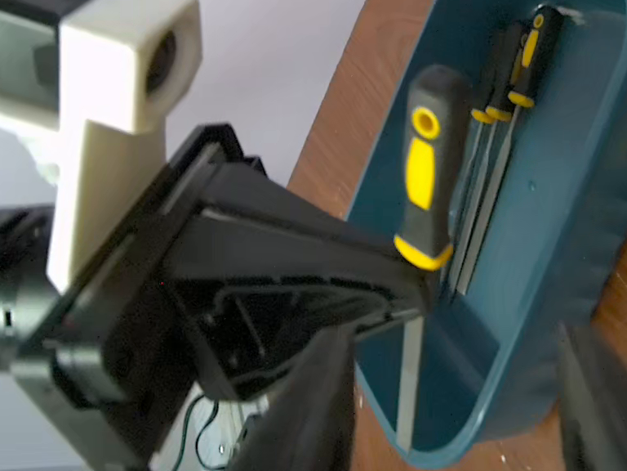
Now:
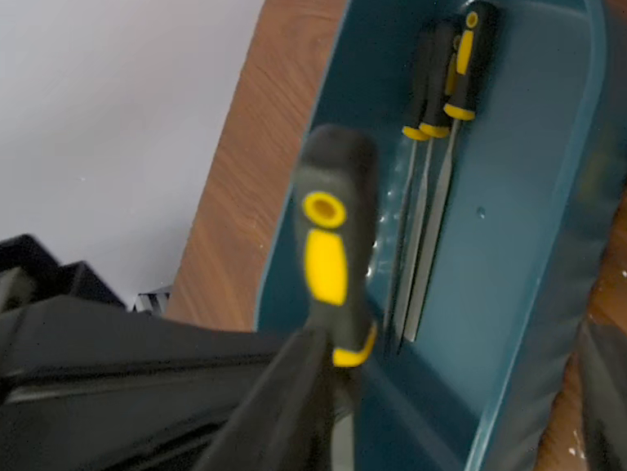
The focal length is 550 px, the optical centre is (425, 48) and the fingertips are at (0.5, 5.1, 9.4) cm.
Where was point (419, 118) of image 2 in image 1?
[486, 102]
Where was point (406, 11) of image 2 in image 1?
[483, 11]
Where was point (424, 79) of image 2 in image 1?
[494, 70]
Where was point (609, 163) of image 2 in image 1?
out of view
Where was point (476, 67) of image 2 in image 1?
[538, 63]
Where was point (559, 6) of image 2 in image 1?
[612, 11]
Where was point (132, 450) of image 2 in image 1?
[266, 273]
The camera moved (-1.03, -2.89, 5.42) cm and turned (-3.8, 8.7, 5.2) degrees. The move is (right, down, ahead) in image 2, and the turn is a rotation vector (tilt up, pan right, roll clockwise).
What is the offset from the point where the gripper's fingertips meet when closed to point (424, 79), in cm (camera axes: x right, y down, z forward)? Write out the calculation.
Same point in image 1: (494, 70)
Lens distortion: small
With the camera's turn undone = (494, 70) rotated by (3.8, -8.7, -5.2) degrees = (410, 31)
Disparity in y = 31 - 79 = -48 px
Pixels from centre = 31 - 48 = -17 px
Depth = (focal length * move down - pixels from centre * move ahead) / disparity = (550 * (-2.89) - (-17) * 5.42) / (-48) = (-1589.5 - (-92.14)) / (-48) = -1497.36 / (-48) = 31.2 cm
Right of the camera ~ 0.0 cm
Down from the camera ~ 1.6 cm
Offset = (right, down, depth) - fingertips = (0.0, 1.6, 31.2) - (0.5, 5.1, 9.4) = (-0.5, -3.5, 21.8) cm
If I closed now, would that point be between the fingertips? no
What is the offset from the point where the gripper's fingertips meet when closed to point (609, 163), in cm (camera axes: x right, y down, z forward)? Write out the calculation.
Same point in image 1: out of view, so can't triangulate
Depth ~ 21.2 cm
Right of the camera ~ 7.1 cm
Down from the camera ~ 4.1 cm
Offset = (right, down, depth) - fingertips = (7.1, 4.1, 21.2) - (0.5, 5.1, 9.4) = (6.6, -1.0, 11.8) cm
If I closed now, would that point be between the fingertips? no
